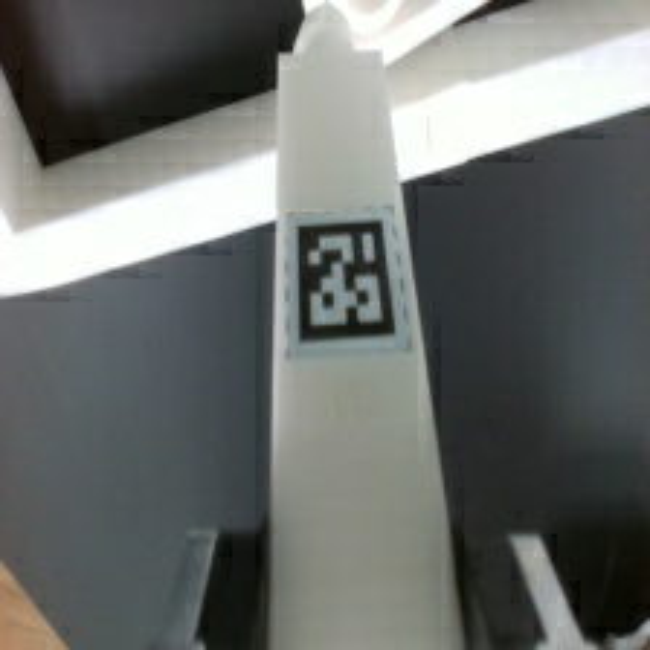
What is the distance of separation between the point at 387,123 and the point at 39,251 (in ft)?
0.594

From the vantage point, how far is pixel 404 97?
19.1 cm

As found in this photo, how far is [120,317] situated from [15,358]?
0.072 meters

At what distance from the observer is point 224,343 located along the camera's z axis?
0.284m

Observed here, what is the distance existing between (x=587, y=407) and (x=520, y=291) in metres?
0.089

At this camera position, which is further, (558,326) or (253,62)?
(558,326)

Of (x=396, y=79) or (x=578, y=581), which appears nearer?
(x=396, y=79)

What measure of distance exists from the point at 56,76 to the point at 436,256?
19.8cm

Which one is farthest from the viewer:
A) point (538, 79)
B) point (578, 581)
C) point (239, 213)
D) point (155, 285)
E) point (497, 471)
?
point (578, 581)

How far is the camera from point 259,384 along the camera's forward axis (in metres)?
0.299

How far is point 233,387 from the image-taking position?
30.0 centimetres

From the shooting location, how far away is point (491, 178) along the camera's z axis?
0.242m

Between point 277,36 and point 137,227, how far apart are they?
80 millimetres

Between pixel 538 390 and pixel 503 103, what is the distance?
6.16 inches

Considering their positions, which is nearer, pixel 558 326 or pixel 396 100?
pixel 396 100

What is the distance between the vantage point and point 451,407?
12.27 inches

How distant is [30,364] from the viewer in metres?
0.287

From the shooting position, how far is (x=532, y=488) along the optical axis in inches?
13.82

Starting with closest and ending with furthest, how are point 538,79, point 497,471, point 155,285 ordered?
point 538,79 → point 155,285 → point 497,471

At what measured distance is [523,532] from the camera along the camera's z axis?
1.228 ft

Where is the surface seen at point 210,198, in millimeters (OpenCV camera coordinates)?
(-53, -30, 204)

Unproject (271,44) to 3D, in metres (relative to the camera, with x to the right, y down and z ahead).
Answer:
(-0.027, -0.071, 0.211)

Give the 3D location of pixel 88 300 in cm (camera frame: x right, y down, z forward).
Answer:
(-14.0, -0.6, 26.8)
